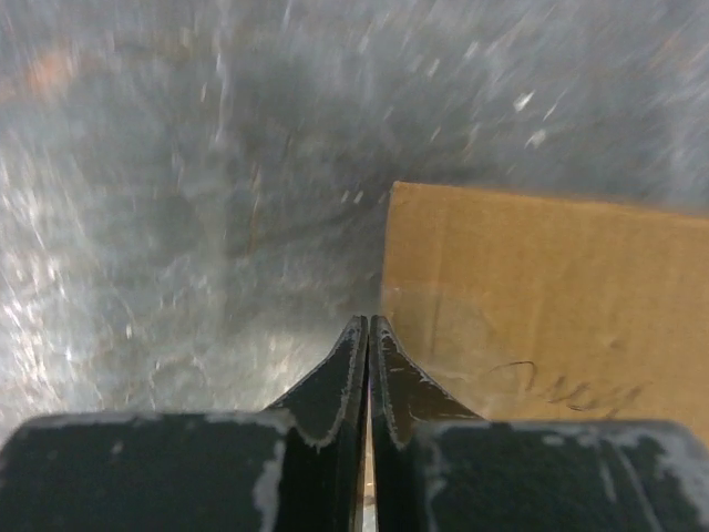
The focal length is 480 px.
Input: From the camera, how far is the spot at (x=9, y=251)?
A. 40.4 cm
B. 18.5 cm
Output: B.
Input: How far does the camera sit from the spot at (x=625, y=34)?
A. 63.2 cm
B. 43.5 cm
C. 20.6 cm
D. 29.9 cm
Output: D.
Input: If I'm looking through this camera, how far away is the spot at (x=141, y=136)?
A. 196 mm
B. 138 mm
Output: A.
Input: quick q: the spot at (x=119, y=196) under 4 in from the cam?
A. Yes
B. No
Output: B.
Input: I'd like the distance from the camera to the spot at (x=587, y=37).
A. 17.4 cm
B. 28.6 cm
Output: B.
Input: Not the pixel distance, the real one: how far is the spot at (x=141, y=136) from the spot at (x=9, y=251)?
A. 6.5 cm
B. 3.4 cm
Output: A.
